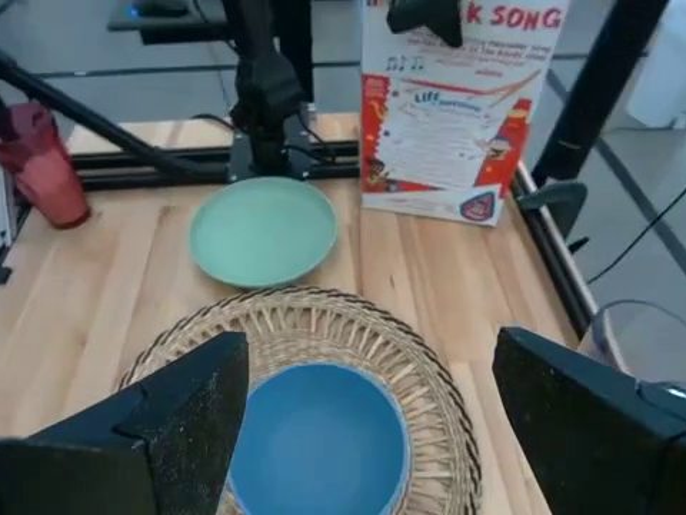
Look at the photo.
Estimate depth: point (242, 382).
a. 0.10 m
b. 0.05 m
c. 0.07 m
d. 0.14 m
a.
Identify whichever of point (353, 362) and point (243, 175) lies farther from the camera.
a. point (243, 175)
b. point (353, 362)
a.
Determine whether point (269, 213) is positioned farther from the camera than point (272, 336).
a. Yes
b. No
a.
